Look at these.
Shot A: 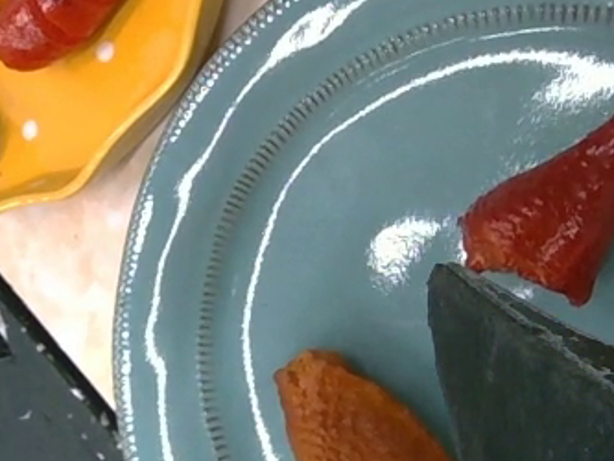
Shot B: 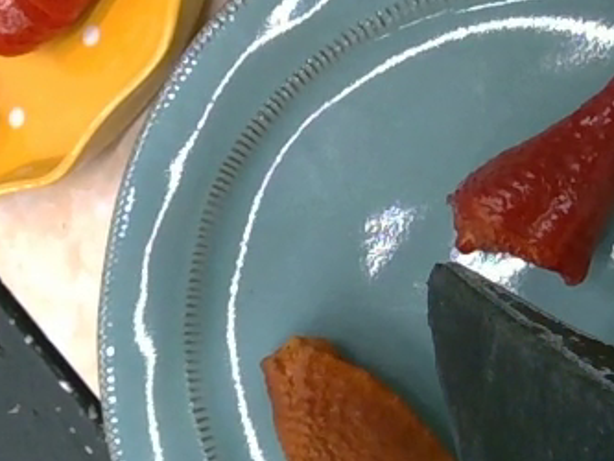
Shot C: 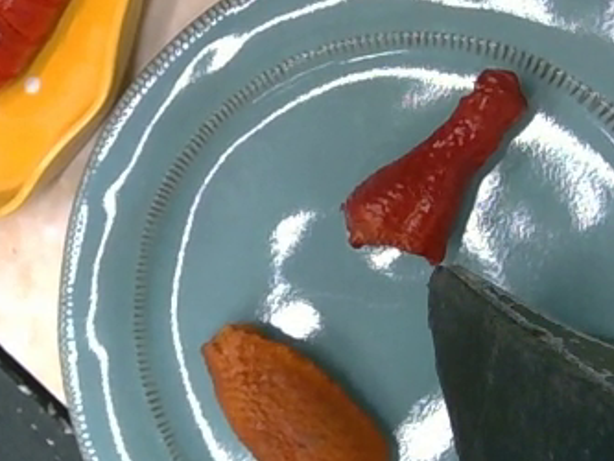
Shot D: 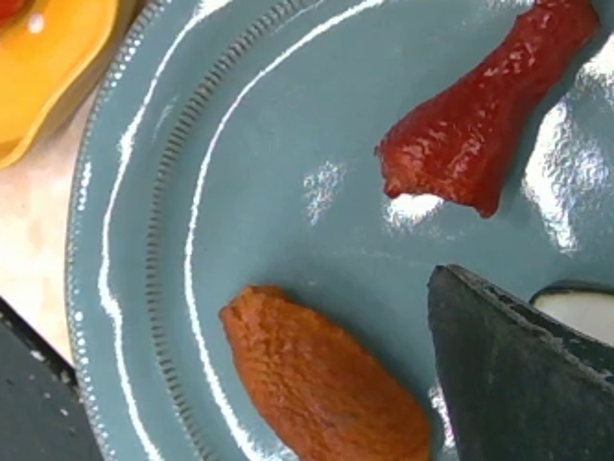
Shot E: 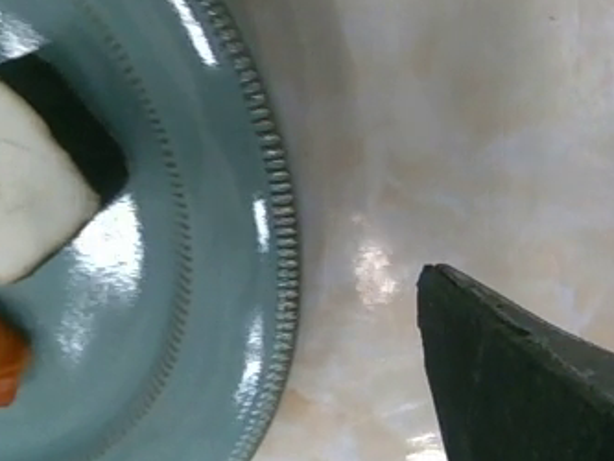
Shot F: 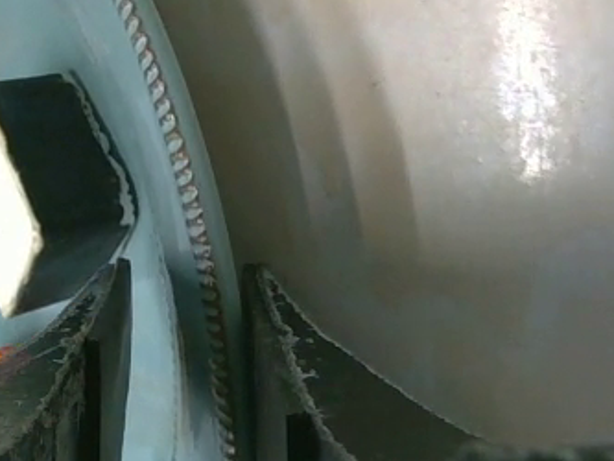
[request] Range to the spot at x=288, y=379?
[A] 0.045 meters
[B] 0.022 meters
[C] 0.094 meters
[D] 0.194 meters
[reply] [C]
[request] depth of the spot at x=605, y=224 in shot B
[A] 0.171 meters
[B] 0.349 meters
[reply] [A]
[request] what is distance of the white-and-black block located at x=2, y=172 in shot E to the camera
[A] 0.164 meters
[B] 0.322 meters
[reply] [A]
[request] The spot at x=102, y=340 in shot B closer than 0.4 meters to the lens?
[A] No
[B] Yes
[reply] [B]
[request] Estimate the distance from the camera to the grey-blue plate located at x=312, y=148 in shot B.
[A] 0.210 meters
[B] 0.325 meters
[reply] [A]
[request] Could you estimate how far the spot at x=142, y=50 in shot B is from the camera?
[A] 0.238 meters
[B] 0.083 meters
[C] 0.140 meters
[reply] [A]
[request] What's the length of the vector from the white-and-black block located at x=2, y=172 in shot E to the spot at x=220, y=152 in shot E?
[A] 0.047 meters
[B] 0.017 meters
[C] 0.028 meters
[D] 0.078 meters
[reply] [A]
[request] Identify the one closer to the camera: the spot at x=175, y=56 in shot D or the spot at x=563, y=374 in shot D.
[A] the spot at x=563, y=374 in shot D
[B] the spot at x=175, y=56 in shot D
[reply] [A]
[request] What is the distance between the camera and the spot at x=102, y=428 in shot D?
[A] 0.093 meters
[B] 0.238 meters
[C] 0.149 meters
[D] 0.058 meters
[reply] [B]
